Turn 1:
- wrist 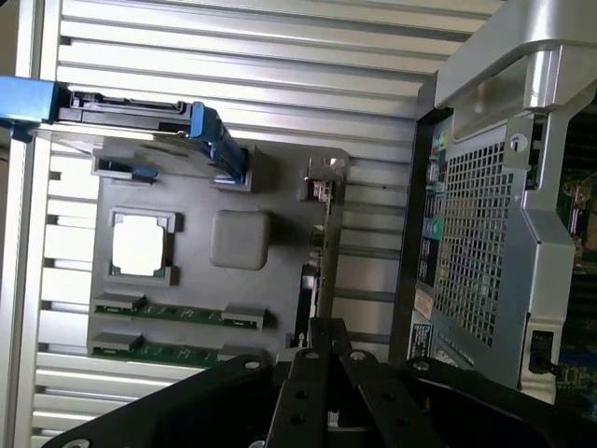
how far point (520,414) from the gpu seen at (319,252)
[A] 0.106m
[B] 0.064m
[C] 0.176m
[C]

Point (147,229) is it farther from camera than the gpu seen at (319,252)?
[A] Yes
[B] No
[A]

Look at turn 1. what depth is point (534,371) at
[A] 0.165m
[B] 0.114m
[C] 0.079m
[A]

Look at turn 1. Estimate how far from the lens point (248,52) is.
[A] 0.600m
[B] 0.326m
[B]

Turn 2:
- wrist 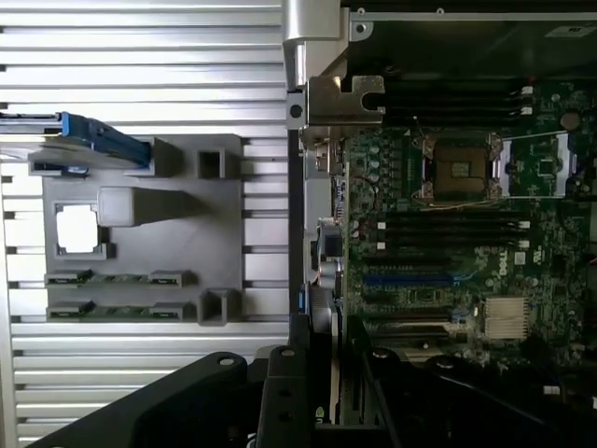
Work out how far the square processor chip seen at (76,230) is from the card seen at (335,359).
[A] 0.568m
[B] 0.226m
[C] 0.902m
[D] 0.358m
[D]

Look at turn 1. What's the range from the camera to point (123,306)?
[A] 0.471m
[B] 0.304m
[B]

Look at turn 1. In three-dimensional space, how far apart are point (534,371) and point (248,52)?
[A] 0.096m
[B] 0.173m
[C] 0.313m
[C]

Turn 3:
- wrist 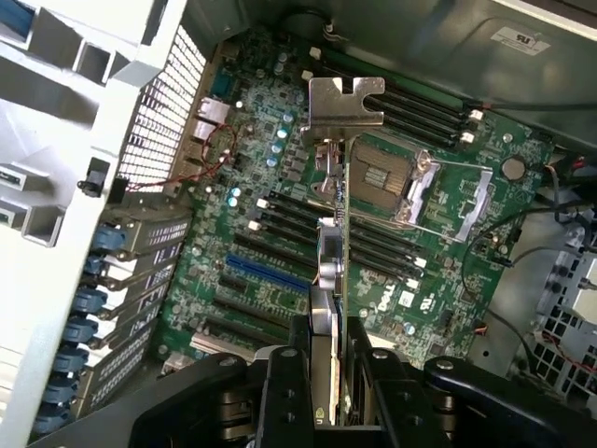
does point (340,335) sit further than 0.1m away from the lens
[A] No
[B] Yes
[B]

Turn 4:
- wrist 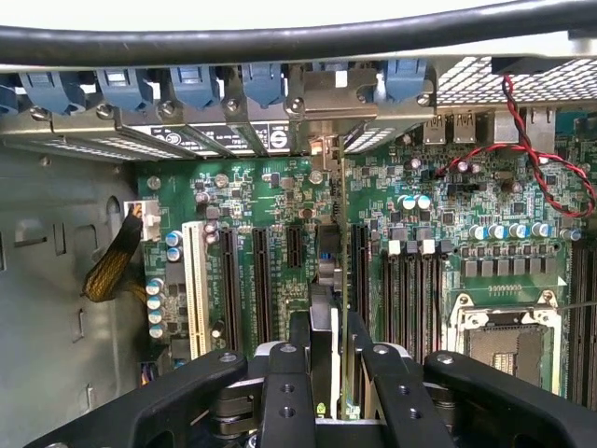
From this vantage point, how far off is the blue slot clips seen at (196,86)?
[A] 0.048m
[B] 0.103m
[B]

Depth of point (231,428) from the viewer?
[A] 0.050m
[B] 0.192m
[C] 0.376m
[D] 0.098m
[D]

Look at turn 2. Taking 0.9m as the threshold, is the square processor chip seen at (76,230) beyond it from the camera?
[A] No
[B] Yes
[A]

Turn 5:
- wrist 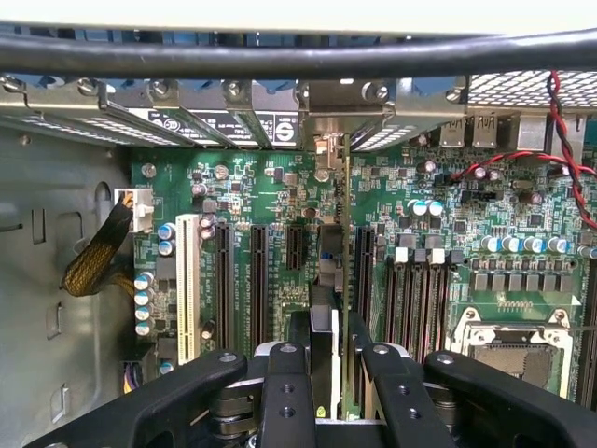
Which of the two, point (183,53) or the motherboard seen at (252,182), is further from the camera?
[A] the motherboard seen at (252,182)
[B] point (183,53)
[A]

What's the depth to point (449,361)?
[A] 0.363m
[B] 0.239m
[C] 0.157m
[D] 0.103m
[D]

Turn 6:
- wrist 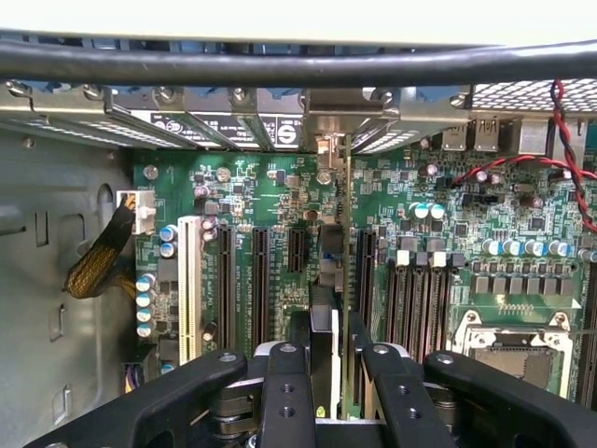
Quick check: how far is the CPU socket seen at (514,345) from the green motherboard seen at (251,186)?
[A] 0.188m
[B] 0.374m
[A]

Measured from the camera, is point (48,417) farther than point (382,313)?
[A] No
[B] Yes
[A]

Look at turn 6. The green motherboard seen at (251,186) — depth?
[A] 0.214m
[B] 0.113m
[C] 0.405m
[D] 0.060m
[A]

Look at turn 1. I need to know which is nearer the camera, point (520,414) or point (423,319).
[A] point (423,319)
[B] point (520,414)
[B]

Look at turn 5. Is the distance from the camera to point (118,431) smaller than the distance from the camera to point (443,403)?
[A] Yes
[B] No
[A]

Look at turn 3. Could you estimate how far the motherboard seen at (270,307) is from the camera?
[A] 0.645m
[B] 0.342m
[B]

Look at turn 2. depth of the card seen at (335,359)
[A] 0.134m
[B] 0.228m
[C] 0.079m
[A]

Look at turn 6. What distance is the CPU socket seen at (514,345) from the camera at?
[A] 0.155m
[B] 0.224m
[B]

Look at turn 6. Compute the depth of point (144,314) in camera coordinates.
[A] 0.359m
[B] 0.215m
[B]

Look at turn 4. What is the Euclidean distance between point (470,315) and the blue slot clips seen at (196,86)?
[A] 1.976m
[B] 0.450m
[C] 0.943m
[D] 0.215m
[D]

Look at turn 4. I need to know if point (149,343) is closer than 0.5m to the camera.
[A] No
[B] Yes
[B]

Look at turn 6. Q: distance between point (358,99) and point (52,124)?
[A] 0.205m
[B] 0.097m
[B]

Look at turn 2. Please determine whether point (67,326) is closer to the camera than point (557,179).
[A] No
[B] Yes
[A]

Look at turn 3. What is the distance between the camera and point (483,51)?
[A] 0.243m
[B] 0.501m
[A]

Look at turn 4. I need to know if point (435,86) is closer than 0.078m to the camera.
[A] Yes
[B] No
[B]

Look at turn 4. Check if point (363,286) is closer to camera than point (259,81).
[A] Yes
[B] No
[B]

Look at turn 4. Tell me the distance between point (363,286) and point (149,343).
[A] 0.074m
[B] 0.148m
[B]

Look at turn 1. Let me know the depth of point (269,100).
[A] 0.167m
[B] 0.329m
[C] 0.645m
[B]

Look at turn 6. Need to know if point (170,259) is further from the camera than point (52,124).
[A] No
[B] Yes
[B]

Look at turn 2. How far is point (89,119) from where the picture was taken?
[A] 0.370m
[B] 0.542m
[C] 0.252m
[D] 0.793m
[C]

